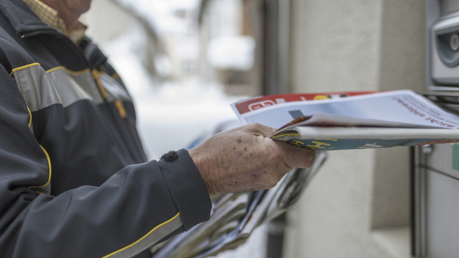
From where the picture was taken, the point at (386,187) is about 85 centimetres away.
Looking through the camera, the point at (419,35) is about 81 centimetres away.
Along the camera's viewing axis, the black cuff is 56 centimetres out.
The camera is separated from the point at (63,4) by 78 centimetres.
